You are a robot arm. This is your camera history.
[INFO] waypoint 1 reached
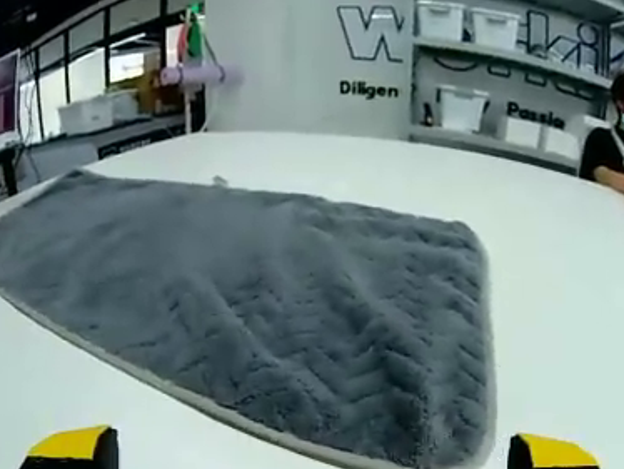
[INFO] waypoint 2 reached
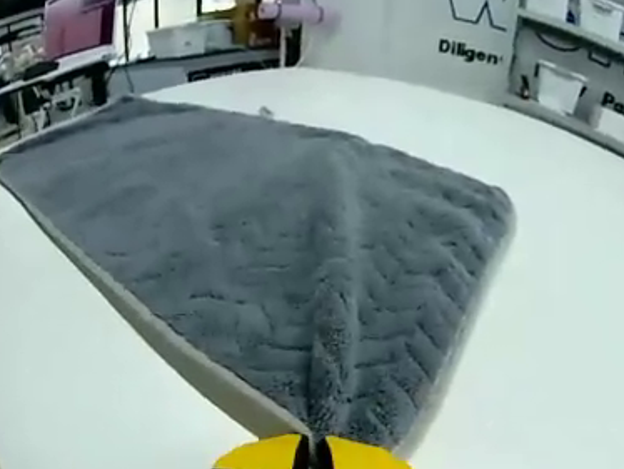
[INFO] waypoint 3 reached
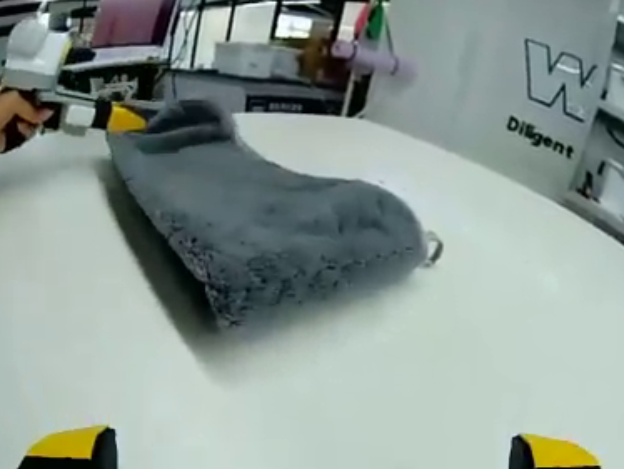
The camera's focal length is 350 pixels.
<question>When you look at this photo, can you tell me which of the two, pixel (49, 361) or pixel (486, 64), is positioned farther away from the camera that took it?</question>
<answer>pixel (486, 64)</answer>
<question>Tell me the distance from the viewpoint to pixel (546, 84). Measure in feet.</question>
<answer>6.3</answer>
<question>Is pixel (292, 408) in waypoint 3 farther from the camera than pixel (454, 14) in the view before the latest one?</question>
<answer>nope</answer>
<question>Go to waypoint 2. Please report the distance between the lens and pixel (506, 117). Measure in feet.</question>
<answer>2.4</answer>
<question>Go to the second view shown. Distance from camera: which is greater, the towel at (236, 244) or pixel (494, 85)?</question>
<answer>pixel (494, 85)</answer>
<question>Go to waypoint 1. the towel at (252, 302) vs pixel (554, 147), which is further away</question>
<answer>pixel (554, 147)</answer>
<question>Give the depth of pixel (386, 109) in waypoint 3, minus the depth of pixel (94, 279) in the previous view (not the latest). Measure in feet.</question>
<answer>7.9</answer>
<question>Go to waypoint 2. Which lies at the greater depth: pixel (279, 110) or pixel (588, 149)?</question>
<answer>pixel (588, 149)</answer>
